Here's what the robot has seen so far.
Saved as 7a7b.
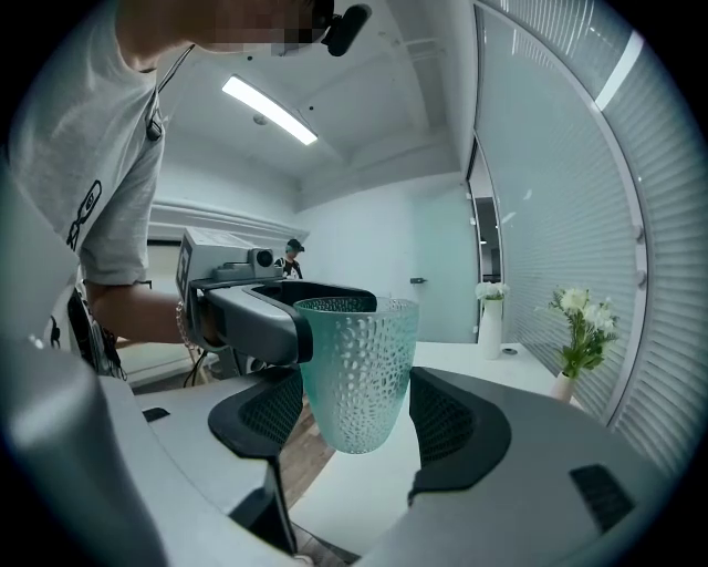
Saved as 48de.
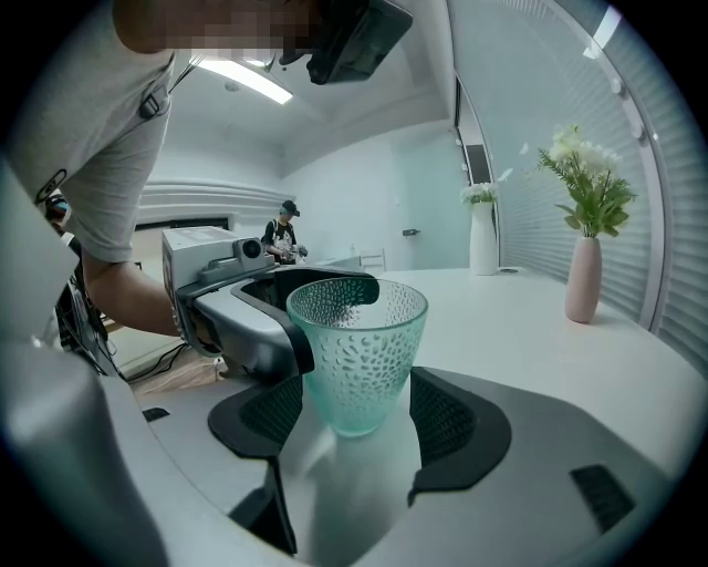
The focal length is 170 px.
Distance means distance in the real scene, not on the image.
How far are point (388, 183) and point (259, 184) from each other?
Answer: Approximately 2.31 m
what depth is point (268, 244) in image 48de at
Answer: Approximately 2.02 m
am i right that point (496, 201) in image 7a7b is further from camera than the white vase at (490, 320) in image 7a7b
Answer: Yep
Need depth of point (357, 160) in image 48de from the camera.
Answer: Approximately 2.20 m
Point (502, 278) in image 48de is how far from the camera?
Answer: Approximately 0.43 m
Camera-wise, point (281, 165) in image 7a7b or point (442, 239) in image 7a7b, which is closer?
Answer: Point (442, 239) in image 7a7b
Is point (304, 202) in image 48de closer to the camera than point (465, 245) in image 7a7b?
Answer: Nope
